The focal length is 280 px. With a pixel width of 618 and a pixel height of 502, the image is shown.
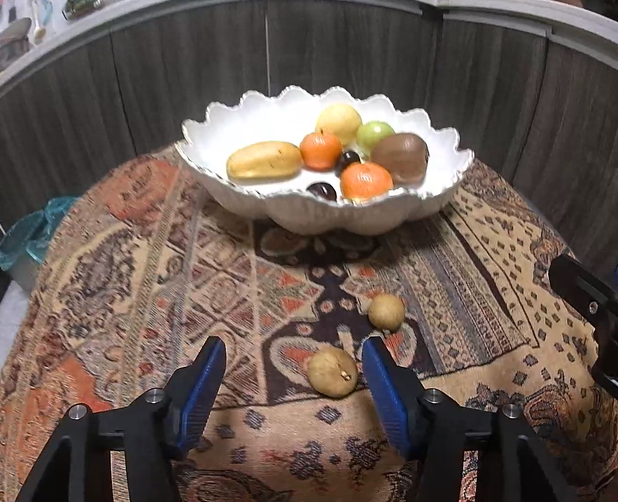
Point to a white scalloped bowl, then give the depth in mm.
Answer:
(224,142), 287 mm

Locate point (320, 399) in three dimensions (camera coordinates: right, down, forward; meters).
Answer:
(0.007, 0.078, 0.134)

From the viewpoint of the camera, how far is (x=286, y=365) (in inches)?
5.86

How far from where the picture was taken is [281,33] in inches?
20.68

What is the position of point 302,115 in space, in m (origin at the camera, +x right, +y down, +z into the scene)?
(-0.007, -0.185, 0.353)

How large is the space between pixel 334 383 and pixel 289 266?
0.321ft

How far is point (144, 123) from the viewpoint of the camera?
0.614 metres

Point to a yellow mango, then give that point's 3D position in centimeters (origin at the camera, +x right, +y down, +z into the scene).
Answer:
(264, 160), at (-4.1, -8.6, 25.4)

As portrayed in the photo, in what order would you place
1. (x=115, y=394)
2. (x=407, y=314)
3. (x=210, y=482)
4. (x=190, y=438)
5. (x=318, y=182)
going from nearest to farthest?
(x=190, y=438), (x=210, y=482), (x=115, y=394), (x=407, y=314), (x=318, y=182)

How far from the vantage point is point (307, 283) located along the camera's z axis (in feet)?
0.638

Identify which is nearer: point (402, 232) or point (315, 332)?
point (315, 332)

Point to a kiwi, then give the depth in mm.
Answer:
[401, 158], 251 mm

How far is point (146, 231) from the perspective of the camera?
0.740 ft

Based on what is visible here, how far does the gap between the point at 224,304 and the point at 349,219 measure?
3.87 inches

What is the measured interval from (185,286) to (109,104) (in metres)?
0.718

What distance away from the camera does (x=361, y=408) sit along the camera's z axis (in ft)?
0.427

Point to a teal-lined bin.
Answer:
(29, 238)

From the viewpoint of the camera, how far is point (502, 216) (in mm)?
262

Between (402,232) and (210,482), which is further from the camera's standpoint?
(402,232)

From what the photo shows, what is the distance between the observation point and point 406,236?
0.768ft

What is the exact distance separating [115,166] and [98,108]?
0.198 m
